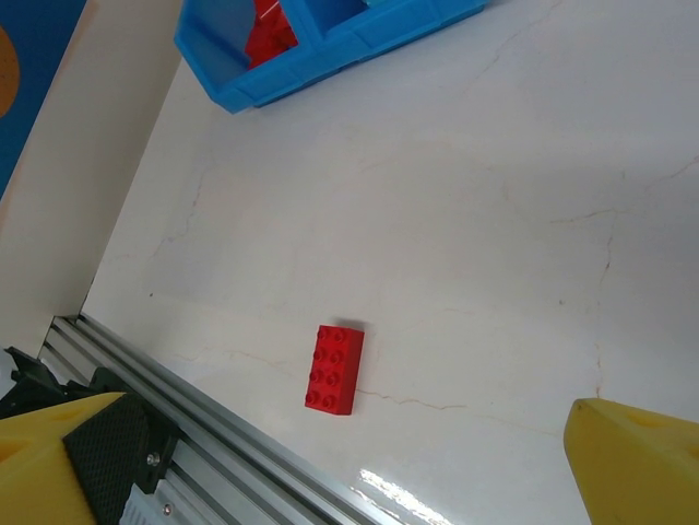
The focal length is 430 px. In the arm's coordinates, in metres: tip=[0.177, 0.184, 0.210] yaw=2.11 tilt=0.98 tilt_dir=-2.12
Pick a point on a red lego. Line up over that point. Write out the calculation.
Red lego: pixel (339, 345)
Where the gripper would land: (548, 423)
Offset right in the picture ≈ -0.139 m
Offset up in the picture ≈ 0.056 m
Picture right, in the arm's axes = (cos(yaw), sin(yaw)) = (cos(2.11), sin(2.11)) = (-0.513, 0.858)
Picture up, in the arm's axes = (-sin(yaw), cos(yaw)) = (-0.858, -0.513)
Move = offset right · picture right + offset up · picture up = -0.139 · (-0.513, 0.858) + 0.056 · (-0.858, -0.513) = (0.023, -0.148) m
Goal = tip + move = (0.177, 0.184) + (0.023, -0.148) = (0.200, 0.036) m
Length of the move = √(0.023² + (-0.148)²) = 0.150 m
Lined up already (within 0.02 m)? 0.150 ≥ 0.02, so no
